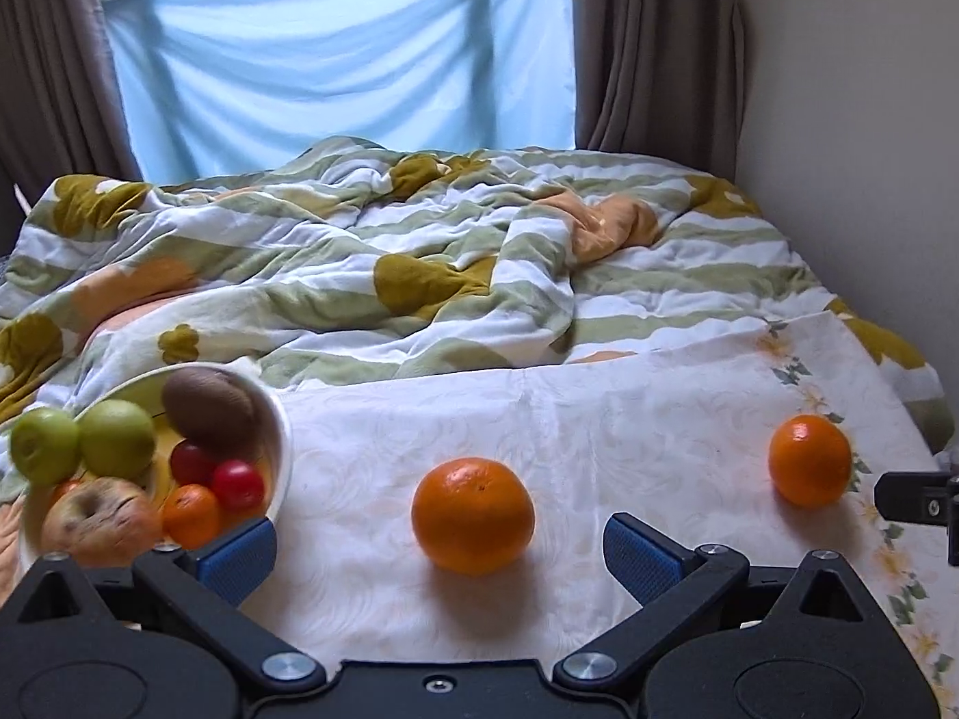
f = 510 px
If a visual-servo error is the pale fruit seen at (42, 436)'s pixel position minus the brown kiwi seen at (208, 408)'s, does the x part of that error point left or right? left
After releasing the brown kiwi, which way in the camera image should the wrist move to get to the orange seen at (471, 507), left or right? right
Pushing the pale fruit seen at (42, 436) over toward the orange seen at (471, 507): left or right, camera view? right
